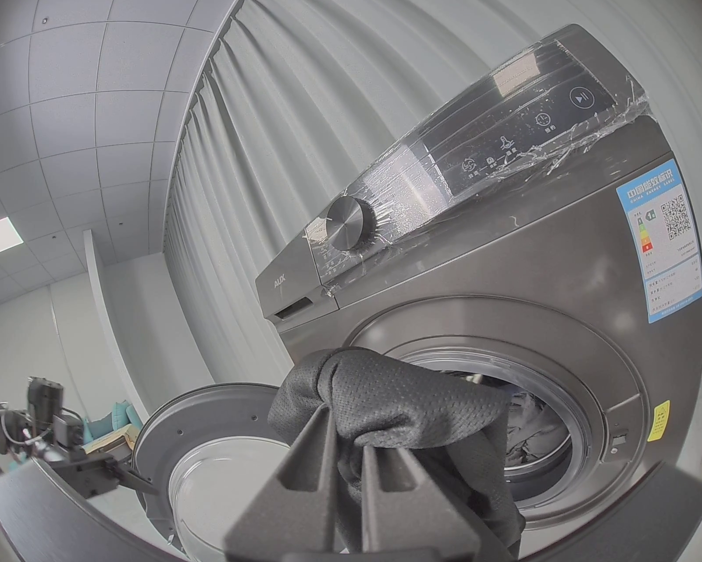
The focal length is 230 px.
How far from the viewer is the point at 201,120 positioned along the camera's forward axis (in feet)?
4.928

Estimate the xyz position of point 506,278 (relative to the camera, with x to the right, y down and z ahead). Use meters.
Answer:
(0.131, -0.002, 0.171)

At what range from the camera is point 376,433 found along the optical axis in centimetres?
6.5

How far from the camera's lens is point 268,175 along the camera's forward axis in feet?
3.621

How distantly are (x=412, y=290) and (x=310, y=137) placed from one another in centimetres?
93.1

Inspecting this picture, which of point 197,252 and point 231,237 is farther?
point 197,252

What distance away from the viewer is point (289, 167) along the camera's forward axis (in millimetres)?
1009

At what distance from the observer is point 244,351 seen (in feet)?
6.269

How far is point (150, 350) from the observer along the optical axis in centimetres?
283.6

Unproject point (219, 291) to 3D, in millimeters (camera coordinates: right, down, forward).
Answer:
(-1217, 101, 1938)

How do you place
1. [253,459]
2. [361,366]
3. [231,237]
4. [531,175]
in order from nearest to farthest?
[361,366] → [531,175] → [253,459] → [231,237]

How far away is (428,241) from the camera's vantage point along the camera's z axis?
20.3 cm

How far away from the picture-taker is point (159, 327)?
3.050 meters

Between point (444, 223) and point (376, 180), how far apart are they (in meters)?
0.084

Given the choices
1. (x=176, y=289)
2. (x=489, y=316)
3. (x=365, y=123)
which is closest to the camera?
(x=489, y=316)

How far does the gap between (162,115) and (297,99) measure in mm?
1807

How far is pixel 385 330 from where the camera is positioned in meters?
0.282

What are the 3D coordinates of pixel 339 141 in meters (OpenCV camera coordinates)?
(-0.046, -0.577, 0.852)

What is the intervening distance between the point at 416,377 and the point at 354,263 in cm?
19.2

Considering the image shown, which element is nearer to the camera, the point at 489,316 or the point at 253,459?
the point at 489,316

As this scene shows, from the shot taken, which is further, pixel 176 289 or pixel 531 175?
pixel 176 289

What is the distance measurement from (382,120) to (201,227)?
1903 mm

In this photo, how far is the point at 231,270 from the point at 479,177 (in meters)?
1.793
